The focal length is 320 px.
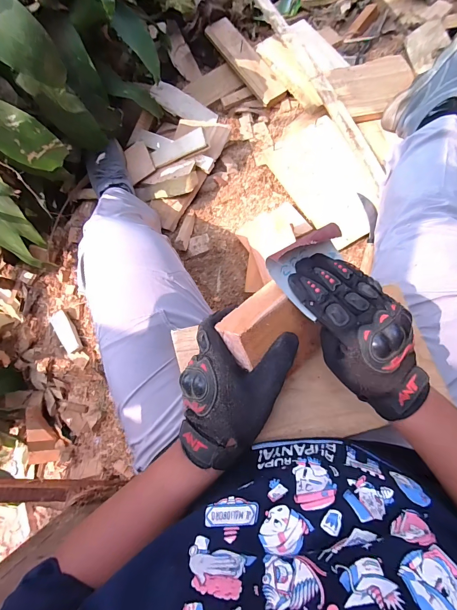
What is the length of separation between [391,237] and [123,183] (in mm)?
634

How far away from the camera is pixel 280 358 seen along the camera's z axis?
321mm

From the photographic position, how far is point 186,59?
1086mm

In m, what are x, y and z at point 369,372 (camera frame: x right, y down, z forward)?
(0.140, 0.067, 0.315)

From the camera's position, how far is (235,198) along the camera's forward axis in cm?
86.6

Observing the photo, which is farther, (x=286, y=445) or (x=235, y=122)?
(x=235, y=122)

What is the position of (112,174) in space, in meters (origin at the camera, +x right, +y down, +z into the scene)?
(-0.291, -0.329, 0.802)

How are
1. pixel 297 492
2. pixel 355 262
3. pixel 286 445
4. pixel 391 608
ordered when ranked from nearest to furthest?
pixel 391 608
pixel 297 492
pixel 286 445
pixel 355 262

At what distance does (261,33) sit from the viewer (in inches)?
44.11

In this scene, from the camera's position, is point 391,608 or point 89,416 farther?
point 89,416

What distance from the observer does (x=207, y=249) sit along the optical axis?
817mm

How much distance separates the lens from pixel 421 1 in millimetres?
1006

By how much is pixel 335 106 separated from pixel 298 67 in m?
0.215

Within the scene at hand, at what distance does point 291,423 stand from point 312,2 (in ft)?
4.884

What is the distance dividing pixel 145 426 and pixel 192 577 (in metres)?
0.206

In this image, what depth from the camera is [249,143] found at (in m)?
0.915

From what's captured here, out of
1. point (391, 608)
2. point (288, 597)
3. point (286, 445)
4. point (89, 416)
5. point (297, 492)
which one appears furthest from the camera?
point (89, 416)

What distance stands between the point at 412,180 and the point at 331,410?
19.69 inches

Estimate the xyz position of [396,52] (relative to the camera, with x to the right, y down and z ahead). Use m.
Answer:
(0.508, -0.766, 0.967)

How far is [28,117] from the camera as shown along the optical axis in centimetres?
53.4

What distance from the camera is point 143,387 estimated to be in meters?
0.417

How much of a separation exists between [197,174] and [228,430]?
2.417ft

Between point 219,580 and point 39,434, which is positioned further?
point 39,434
